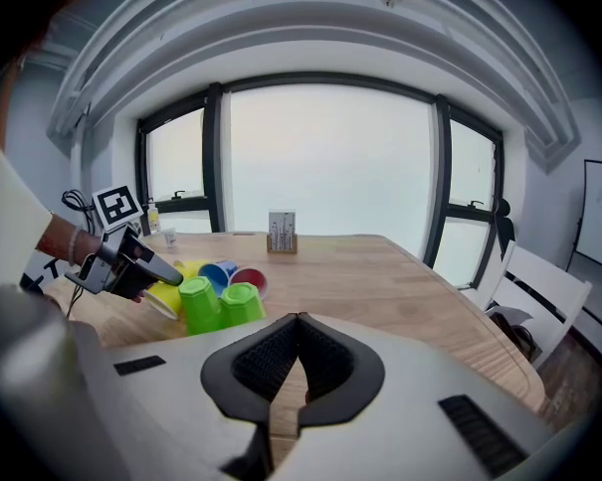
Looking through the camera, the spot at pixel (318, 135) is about 86.6 cm away.
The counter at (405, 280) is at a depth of 32.2 cm.
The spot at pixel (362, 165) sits 91.0 cm from the camera.
